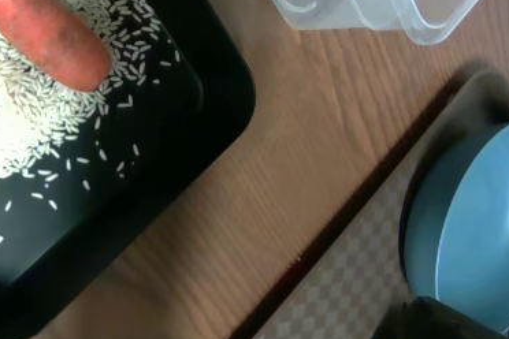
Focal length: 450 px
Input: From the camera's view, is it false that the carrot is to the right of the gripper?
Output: Yes.
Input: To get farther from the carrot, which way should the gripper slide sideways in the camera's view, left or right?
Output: Right.
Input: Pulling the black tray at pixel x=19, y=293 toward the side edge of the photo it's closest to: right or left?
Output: Left.
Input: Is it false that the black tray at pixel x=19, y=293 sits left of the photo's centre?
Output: No.
